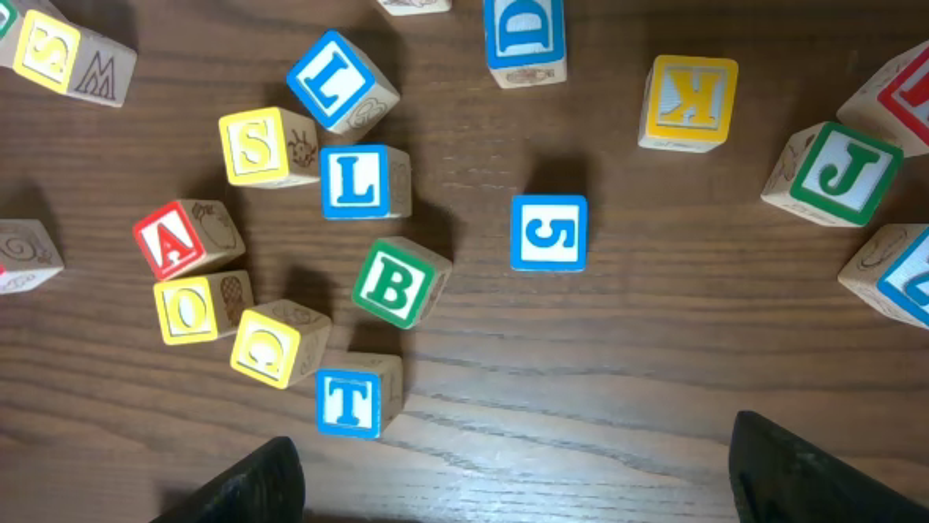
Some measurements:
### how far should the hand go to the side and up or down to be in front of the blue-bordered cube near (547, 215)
Shift 0.018 m right and 0.011 m up.

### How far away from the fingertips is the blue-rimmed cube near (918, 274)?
Looks like 0.180 m.

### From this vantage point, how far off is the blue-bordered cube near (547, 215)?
Roughly 0.203 m.

